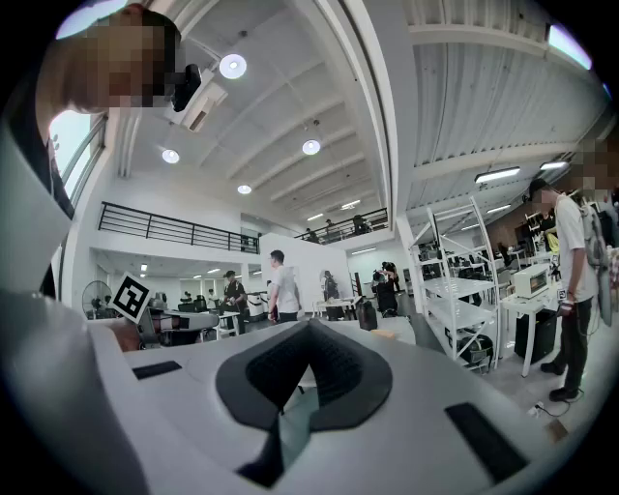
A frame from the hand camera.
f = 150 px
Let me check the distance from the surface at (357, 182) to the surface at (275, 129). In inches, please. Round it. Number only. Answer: 184
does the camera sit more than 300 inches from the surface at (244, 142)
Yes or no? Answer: No
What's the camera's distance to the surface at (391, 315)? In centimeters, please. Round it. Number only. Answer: 253
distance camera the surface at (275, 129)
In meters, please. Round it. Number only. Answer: 3.97
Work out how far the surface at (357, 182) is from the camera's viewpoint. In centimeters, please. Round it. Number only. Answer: 696
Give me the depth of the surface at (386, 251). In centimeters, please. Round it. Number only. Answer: 588
